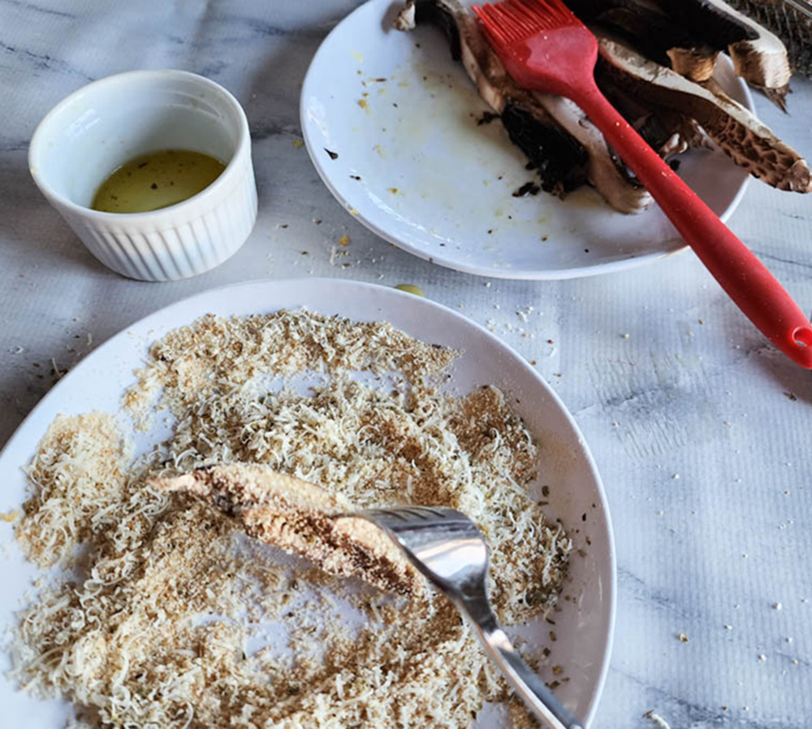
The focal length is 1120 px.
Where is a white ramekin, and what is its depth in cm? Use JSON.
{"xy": [132, 134], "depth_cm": 45.7}
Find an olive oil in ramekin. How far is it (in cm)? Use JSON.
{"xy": [156, 180], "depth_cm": 45.9}
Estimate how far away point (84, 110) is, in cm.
44.0
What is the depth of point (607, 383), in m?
0.447
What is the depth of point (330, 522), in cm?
37.6
